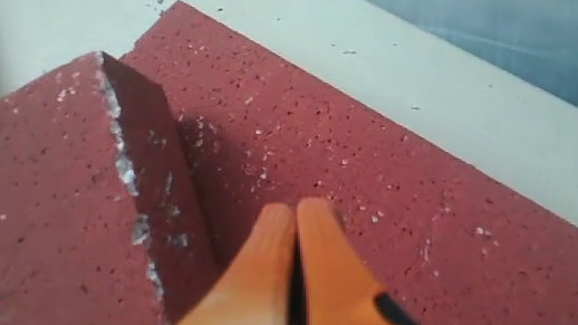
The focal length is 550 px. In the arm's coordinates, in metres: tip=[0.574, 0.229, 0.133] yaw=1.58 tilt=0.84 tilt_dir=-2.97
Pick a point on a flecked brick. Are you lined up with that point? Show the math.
Flecked brick: at (74, 220)
Going straight down, the gripper lands at: (350, 314)
Offset right in the picture ~ -0.081 m
Offset up in the picture ~ 0.018 m
Picture right, in the arm's axes = (cos(yaw), sin(yaw)) = (cos(1.58), sin(1.58)) = (-0.009, 1.000)
Picture up, in the arm's axes = (-sin(yaw), cos(yaw)) = (-1.000, -0.009)
Move = offset right * picture right + offset up * picture up = -0.081 * (-0.009, 1.000) + 0.018 * (-1.000, -0.009) = (-0.017, -0.081) m
New position = tip + move = (0.574, 0.229) + (-0.017, -0.081) = (0.557, 0.148) m
Distance to move = sqrt((-0.017)**2 + (-0.081)**2) = 0.083 m
Lined up (within 0.02 m)? 0.083 >= 0.02, so no
